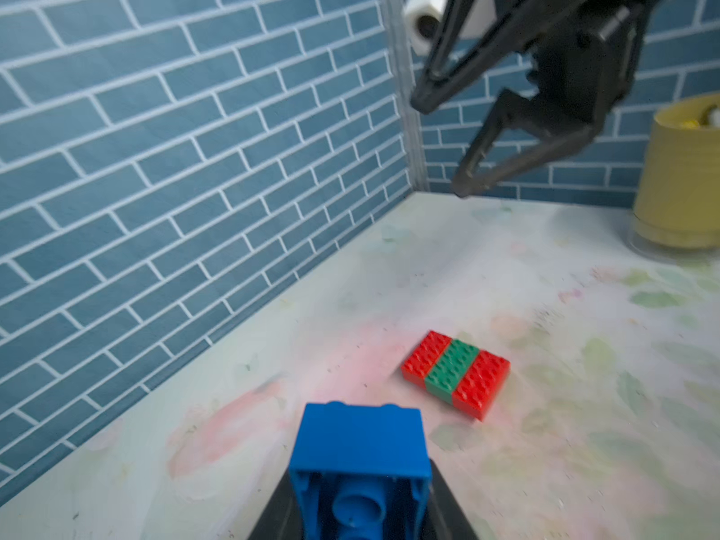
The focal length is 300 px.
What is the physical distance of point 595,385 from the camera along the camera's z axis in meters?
0.300

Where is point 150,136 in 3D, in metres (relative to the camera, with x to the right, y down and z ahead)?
(-0.298, -0.176, 0.437)

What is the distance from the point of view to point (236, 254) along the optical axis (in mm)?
556

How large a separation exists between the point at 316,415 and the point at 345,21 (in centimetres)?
69.6

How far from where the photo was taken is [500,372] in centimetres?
29.7

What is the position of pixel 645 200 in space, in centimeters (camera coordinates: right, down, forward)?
(35.4, -8.0, 38.5)

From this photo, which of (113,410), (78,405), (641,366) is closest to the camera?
(641,366)

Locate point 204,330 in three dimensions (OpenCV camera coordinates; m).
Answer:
(-0.287, 0.106, 0.547)

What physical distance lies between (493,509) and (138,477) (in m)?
0.413

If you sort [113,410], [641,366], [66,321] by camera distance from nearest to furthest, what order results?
[641,366] < [66,321] < [113,410]

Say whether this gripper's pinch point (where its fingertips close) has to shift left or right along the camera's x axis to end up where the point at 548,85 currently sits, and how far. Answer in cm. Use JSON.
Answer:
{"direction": "right", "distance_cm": 11.9}

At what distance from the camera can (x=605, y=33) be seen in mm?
145

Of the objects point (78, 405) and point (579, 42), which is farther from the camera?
point (78, 405)

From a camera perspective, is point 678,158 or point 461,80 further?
point 678,158

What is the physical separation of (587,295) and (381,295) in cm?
28.0

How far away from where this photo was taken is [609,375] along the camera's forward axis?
304 millimetres

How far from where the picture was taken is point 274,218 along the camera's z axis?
589mm

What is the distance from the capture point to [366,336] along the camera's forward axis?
0.443 m

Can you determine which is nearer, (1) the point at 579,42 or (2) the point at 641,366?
(1) the point at 579,42

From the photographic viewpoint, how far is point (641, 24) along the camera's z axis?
5.86 inches

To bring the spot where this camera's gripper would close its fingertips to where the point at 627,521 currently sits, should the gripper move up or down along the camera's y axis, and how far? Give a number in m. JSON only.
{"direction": "down", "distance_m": 0.120}

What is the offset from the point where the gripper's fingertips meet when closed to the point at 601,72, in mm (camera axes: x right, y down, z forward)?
(120, -147, 65)

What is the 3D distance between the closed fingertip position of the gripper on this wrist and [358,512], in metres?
0.017

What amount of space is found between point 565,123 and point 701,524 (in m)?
0.279

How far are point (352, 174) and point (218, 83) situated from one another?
0.299 m

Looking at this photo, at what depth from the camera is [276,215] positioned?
0.589 meters

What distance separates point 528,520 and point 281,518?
0.261 m
